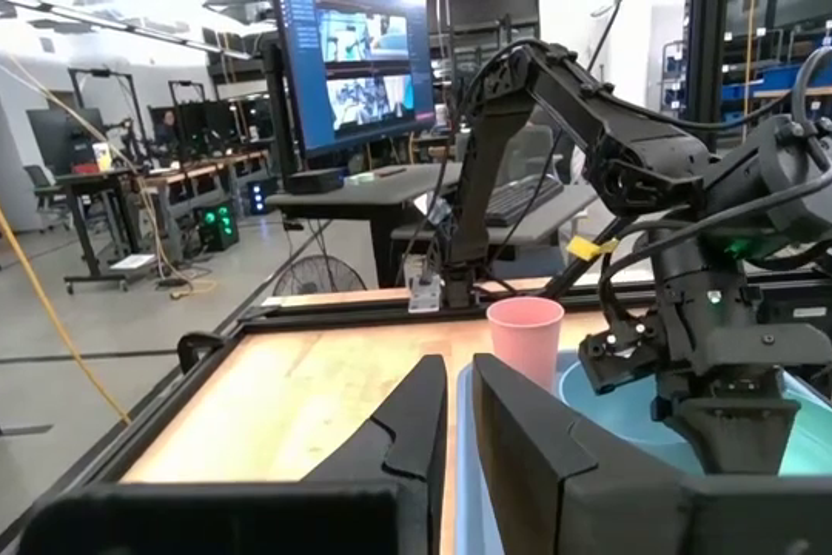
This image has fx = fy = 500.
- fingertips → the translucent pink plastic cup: 0.442 m
